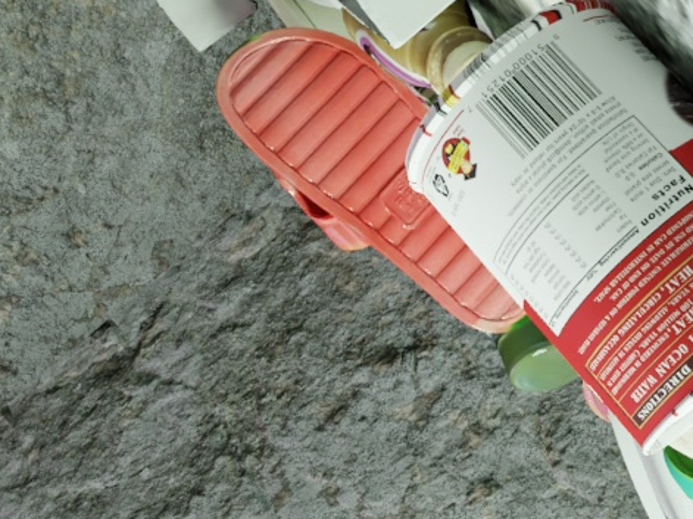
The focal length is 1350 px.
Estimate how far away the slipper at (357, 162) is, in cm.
85.7
